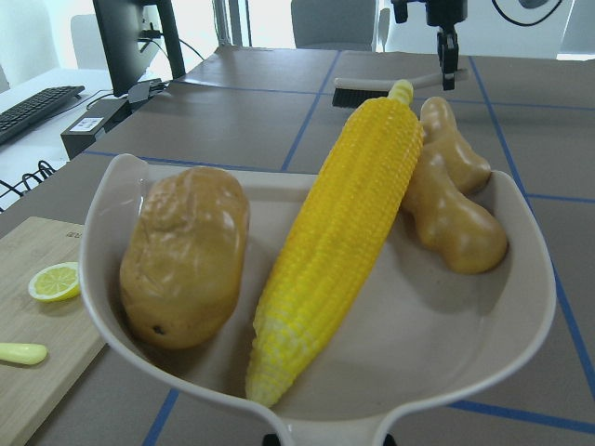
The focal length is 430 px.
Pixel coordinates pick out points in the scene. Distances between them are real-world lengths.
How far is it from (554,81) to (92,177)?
1156 mm

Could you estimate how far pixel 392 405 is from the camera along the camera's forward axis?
0.196m

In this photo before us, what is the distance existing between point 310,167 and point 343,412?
2.008 feet

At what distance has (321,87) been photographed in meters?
1.123

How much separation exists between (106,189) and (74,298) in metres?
0.331

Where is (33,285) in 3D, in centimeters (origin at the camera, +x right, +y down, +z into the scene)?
(-29.6, 6.8, 48.4)

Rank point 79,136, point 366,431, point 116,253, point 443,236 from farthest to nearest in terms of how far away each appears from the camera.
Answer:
point 79,136, point 443,236, point 116,253, point 366,431

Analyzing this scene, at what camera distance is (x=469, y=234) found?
8.99 inches

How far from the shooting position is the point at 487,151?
2.710 feet

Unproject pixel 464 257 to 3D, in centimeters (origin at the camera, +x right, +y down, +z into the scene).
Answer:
(8.8, 1.7, 23.0)

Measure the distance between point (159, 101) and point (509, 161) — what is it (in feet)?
2.586

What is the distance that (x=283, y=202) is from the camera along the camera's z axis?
0.262 m

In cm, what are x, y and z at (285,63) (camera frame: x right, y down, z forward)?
(-3.6, -48.6, 129.7)

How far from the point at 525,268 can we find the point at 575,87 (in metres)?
1.140

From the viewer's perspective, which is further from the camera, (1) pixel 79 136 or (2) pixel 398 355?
(1) pixel 79 136

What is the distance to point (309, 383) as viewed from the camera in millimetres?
205

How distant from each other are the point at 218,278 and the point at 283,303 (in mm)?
32

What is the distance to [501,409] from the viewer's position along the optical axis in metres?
0.400

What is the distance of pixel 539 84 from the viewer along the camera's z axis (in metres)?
1.139

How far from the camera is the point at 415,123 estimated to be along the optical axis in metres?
0.264

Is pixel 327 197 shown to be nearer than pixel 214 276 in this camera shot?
No

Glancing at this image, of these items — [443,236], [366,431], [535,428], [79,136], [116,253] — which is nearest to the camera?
[366,431]

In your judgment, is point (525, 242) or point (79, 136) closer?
point (525, 242)
